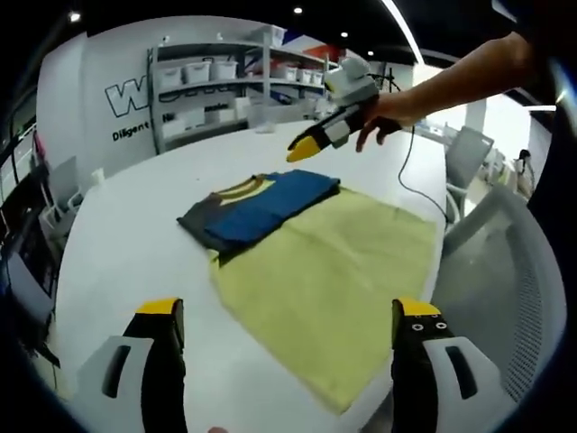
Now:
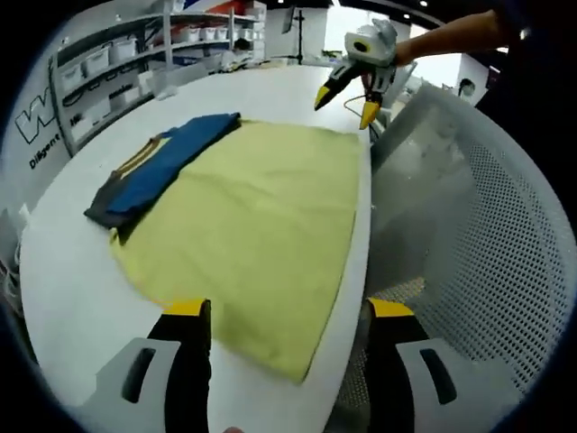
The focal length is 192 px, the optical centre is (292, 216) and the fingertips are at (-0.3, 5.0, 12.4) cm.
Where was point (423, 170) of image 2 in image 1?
[479, 268]
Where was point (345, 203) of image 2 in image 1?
[414, 287]
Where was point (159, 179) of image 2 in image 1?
[264, 223]
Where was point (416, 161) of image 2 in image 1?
[477, 257]
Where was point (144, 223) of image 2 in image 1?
[245, 256]
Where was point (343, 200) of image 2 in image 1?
[412, 284]
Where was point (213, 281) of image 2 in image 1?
[301, 325]
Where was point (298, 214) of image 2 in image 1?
[376, 289]
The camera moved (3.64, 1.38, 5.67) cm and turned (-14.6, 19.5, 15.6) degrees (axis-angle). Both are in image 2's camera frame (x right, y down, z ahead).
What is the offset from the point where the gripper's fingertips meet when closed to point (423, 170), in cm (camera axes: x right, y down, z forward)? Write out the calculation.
Same point in image 1: (479, 268)
Lens distortion: too large to triangulate
Depth by eye ≈ 19.4 cm
Right of the camera ≈ 16.3 cm
Down from the camera ≈ -5.7 cm
From the fingertips = (right, down, depth) - fingertips = (16.3, -5.7, 19.4) - (-0.3, 5.0, 12.4) = (16.6, -10.7, 7.0) cm
Between the fingers? no
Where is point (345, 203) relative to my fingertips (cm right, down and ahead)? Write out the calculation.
Same point in image 1: (414, 287)
Lens distortion: too large to triangulate
Depth by eye ≈ 21.1 cm
Right of the camera ≈ 6.0 cm
Down from the camera ≈ -1.4 cm
From the fingertips = (right, down, depth) - fingertips = (6.0, -1.4, 21.1) - (-0.3, 5.0, 12.4) = (6.3, -6.4, 8.7) cm
Between the fingers? no
